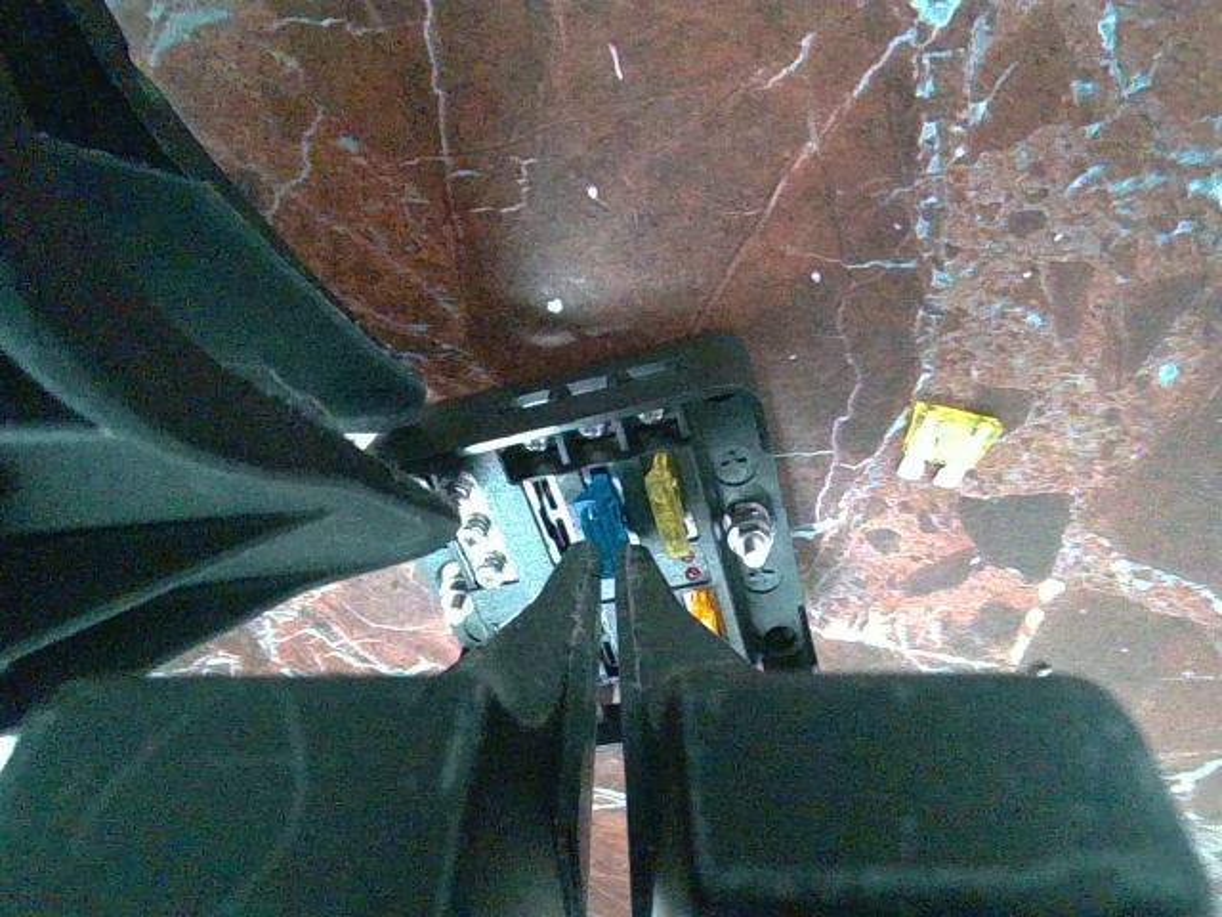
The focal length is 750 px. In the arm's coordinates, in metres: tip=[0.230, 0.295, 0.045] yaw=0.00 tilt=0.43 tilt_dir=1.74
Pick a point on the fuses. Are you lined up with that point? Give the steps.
Fuses: pixel (663, 499)
Spot straight below the gripper: (591, 535)
Error right in the picture ≈ 0.015 m
Error up in the picture ≈ 0.009 m
Picture right, in the arm's axes = (cos(yaw), sin(yaw)) = (cos(0.00), sin(0.00)) = (1.000, 0.000)
Picture up, in the arm's axes = (-sin(yaw), cos(yaw)) = (0.000, 1.000)
Move = error right × picture right + error up × picture up = 0.015 × (1.000, 0.000) + 0.009 × (0.000, 1.000) = (0.015, 0.009) m
New position = tip + move = (0.230, 0.295) + (0.015, 0.009) = (0.245, 0.304) m
Distance to move = √(0.015² + 0.009²) = 0.017 m
Lined up (within 0.02 m)? 0.017 < 0.02, so yes
